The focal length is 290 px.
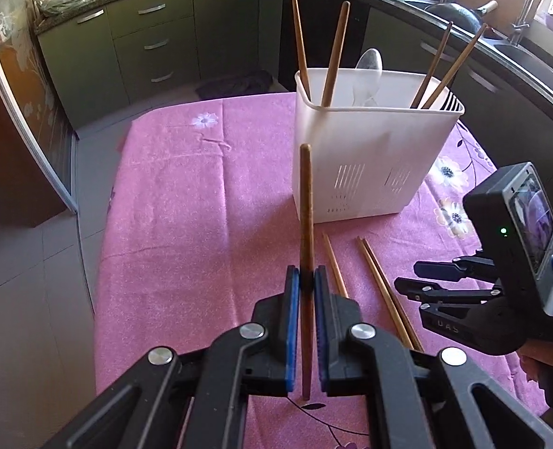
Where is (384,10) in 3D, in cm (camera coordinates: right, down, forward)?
(34.4, -71.0, 72.6)

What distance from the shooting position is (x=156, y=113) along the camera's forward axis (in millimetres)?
440

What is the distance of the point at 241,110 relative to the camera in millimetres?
440

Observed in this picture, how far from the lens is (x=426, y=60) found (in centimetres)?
70.9

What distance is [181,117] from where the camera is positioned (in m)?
0.43

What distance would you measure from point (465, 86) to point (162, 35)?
4.890 feet

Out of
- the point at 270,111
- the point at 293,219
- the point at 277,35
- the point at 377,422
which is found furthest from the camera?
the point at 277,35

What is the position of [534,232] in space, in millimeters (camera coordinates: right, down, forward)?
(155, 9, 124)

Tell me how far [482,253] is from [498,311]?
10.0 cm

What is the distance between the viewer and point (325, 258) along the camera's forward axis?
0.990 ft

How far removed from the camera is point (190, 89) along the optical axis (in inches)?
66.78

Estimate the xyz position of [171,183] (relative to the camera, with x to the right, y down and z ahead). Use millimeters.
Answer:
(-136, -51, 355)

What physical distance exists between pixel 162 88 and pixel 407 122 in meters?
1.74

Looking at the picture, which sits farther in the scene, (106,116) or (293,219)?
(106,116)

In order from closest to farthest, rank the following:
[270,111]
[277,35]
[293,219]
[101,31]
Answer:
[293,219]
[270,111]
[101,31]
[277,35]

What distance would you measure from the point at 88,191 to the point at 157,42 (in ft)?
2.90

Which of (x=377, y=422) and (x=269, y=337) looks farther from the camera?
(x=269, y=337)

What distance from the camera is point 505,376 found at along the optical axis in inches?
8.37

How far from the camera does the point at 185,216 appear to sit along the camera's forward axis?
1.079 feet

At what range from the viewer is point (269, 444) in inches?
7.90

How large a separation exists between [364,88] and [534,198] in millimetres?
174

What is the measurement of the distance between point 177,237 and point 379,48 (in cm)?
96.1

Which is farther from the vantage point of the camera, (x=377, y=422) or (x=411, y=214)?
(x=411, y=214)
